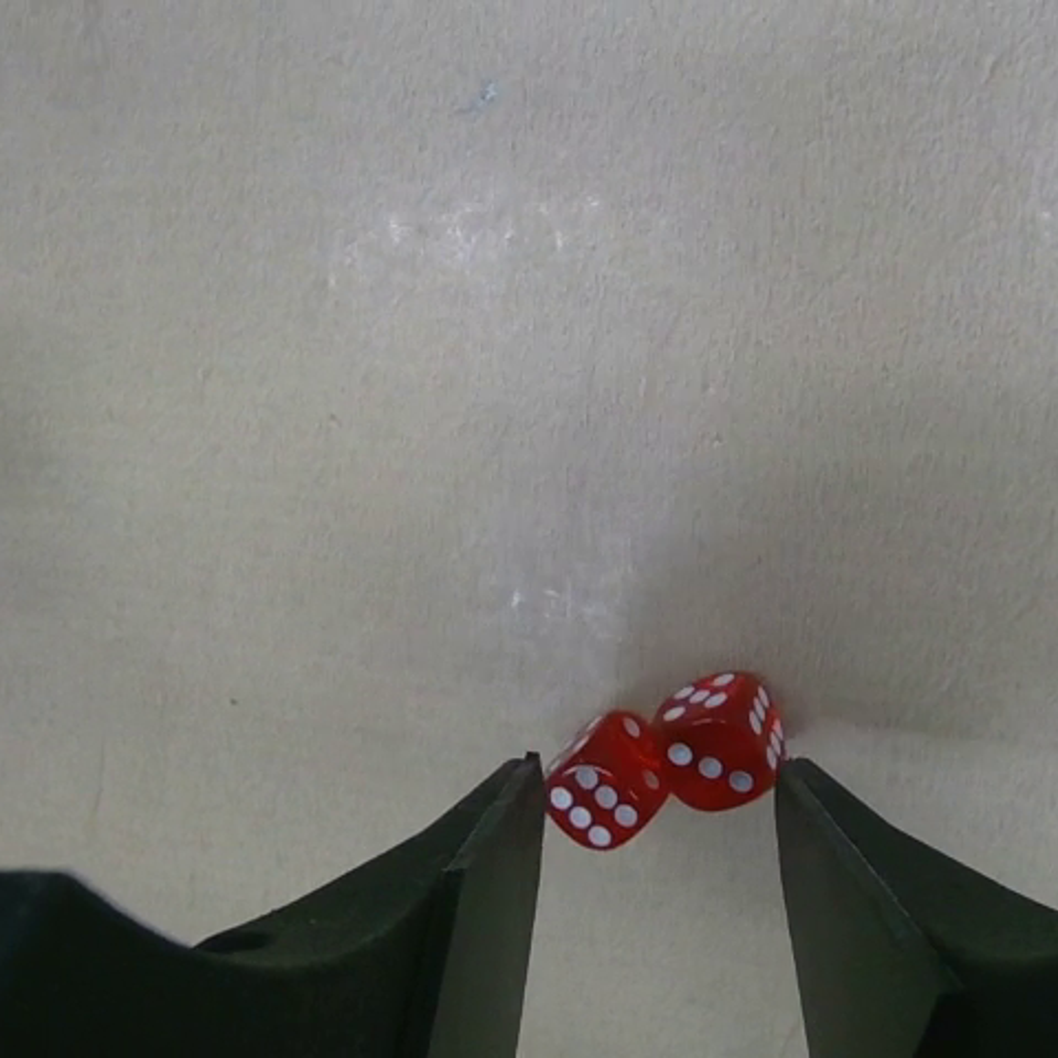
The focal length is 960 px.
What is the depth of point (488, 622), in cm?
17.7
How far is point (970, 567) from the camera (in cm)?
15.3
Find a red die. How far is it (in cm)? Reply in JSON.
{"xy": [607, 792], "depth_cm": 16.0}
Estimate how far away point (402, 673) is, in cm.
18.5
